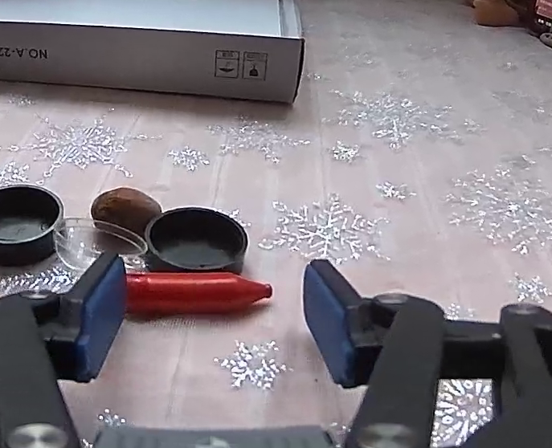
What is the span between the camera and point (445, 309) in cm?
19.1

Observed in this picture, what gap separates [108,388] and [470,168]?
0.193 m

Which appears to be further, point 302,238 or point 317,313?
point 302,238

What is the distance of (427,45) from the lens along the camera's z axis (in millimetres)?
418

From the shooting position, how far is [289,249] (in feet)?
0.692

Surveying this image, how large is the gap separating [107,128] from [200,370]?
148 mm

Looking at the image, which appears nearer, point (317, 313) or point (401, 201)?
point (317, 313)

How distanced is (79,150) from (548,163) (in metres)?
0.225

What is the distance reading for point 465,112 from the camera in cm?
32.3

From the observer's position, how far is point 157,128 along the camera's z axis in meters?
0.271

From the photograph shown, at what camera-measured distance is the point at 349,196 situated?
242 mm

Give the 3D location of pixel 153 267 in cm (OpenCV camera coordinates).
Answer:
(-3.8, 1.4, 18.8)

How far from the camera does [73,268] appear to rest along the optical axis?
18.6 centimetres

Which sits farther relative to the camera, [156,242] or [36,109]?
[36,109]

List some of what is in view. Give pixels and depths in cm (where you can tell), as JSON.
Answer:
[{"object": "clear round lid", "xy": [94, 248]}, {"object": "black cap", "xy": [196, 242], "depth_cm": 20.1}]

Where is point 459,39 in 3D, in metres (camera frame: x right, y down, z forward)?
(0.147, -0.140, 0.441)

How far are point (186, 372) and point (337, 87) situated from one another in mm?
220

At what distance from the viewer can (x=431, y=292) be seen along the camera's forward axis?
197mm
